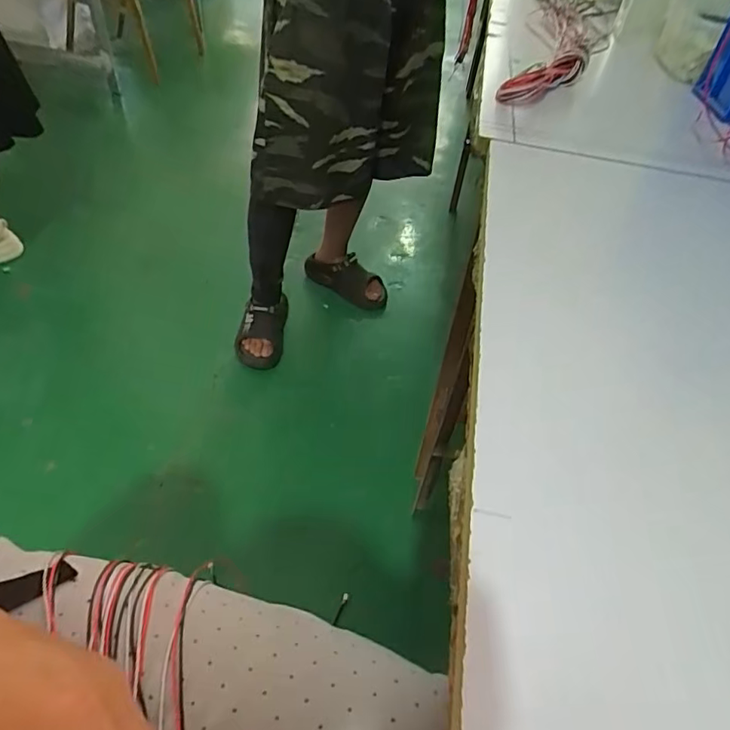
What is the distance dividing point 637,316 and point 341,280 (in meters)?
0.950

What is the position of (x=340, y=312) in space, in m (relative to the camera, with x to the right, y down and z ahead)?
(-0.073, -0.156, 1.591)

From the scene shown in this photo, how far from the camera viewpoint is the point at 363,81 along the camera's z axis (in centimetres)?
107.4

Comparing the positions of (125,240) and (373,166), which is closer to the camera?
(373,166)

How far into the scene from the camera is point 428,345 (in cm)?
142.6

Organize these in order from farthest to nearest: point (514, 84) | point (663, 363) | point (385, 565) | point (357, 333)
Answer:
point (357, 333), point (385, 565), point (663, 363), point (514, 84)

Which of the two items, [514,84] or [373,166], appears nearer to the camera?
[514,84]

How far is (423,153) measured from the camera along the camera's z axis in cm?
132.4

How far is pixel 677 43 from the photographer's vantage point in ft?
2.816

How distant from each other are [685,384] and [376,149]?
2.609ft

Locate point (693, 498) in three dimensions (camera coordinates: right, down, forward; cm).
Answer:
(57.2, 23.3, 92.9)

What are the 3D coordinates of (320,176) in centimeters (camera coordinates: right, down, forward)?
(-9.9, -42.1, 119.3)

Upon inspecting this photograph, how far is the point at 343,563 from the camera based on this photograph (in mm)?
1154

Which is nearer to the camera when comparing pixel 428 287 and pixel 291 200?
pixel 291 200

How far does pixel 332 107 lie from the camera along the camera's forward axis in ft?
3.547

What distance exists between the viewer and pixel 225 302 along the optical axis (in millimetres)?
1731

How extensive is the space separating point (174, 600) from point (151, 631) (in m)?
0.027

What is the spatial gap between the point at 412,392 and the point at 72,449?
32.13 inches

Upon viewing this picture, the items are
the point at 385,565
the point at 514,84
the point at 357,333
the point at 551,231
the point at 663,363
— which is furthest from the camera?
the point at 357,333

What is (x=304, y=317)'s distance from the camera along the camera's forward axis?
1.587 m

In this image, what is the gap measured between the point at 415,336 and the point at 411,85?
2.034ft

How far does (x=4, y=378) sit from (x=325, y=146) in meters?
1.031

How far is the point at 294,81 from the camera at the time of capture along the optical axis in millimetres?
1026
